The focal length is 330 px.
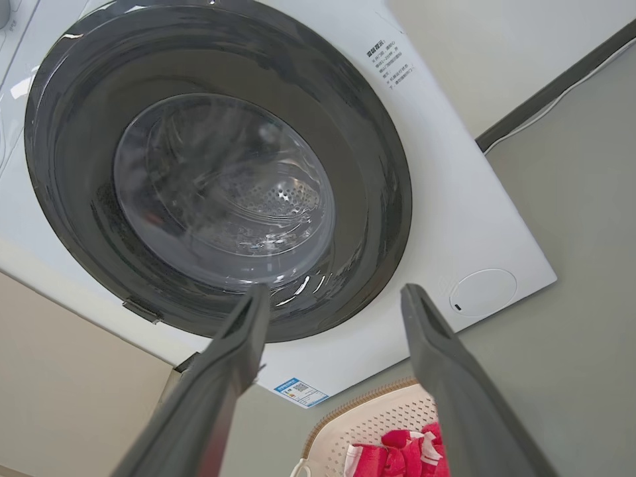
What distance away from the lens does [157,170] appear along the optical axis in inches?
18.24

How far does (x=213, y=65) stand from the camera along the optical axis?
0.33 metres

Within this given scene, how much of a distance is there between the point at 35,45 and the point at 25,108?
7.3 centimetres

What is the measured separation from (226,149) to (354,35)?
21.3cm

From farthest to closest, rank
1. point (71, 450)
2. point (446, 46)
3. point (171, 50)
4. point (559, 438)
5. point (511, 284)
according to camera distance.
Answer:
point (71, 450)
point (446, 46)
point (511, 284)
point (559, 438)
point (171, 50)

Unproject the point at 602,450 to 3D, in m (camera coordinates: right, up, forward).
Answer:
(0.342, -0.255, 0.361)

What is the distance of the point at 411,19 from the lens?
687 mm

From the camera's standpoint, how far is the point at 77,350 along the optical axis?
117.3 cm

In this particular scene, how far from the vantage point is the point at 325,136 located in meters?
0.36

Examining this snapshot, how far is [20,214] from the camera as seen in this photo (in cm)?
49.6

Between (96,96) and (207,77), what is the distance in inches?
5.24

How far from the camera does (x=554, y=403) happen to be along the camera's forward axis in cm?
42.9

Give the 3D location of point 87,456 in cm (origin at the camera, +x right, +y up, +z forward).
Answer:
(-78.7, -74.4, 109.5)

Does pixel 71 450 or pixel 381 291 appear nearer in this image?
pixel 381 291

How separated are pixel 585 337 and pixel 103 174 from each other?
71.3 centimetres

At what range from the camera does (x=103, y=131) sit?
39.5 centimetres

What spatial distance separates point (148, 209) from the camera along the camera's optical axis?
0.49 meters

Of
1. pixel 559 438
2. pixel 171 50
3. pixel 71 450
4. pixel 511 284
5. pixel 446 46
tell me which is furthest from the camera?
pixel 71 450

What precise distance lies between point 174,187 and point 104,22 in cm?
21.9

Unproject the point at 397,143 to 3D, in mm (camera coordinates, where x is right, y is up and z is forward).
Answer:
(88, 106, 358)

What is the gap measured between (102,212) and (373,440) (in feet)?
1.81

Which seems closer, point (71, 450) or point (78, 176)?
point (78, 176)

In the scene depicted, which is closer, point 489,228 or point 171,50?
point 171,50
